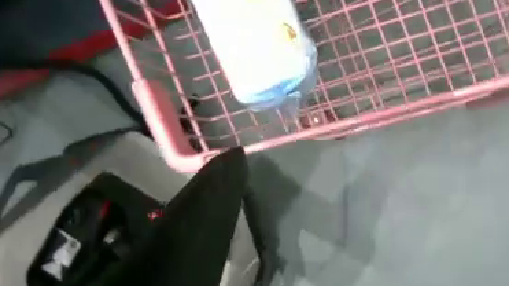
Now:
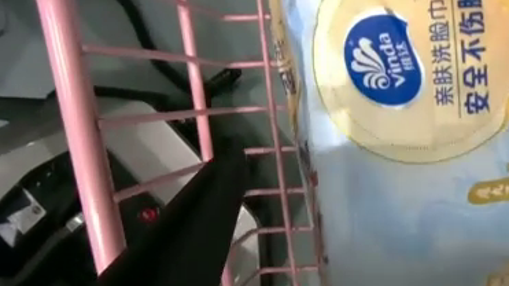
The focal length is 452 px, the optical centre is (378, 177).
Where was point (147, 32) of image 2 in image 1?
[123, 97]
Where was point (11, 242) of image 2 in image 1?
[59, 276]
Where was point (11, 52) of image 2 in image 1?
[24, 145]
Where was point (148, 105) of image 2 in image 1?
[134, 132]
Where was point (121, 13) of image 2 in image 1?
[100, 88]
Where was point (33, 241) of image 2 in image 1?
[75, 271]
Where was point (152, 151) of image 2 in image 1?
[148, 167]
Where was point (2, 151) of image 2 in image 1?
[38, 202]
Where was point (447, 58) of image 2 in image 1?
out of view
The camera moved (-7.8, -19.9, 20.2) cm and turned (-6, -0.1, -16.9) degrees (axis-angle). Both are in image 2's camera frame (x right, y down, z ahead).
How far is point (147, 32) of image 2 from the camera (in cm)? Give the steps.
Same point in image 1: (123, 97)
Lens distortion: small
Without the rotation = (123, 97) rotated by (6, 0.1, 16.9) degrees = (158, -26)
Disparity in y = -26 − 32 = -58 px
Pixels from centre = -26 − 177 = -203 px
Depth = (focal length × move down − pixels from centre × move ahead) ÷ disparity = (452 × (-19.9) − (-203) × 20.2) ÷ (-58) = (-8994.8 − (-4100.6)) ÷ (-58) = -4894.2 ÷ (-58) = 84.4 cm
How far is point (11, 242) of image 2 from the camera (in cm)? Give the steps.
Same point in image 1: (59, 276)
Lens distortion: small
Without the rotation = (59, 276) rotated by (6, 0.1, 16.9) degrees = (54, 132)
Disparity in y = 132 − 242 = -110 px
Pixels from centre = 132 − 177 = -45 px
Depth = (focal length × move down − pixels from centre × move ahead) ÷ disparity = (452 × (-19.9) − (-45) × 20.2) ÷ (-110) = (-8994.8 − (-909)) ÷ (-110) = -8085.8 ÷ (-110) = 73.5 cm
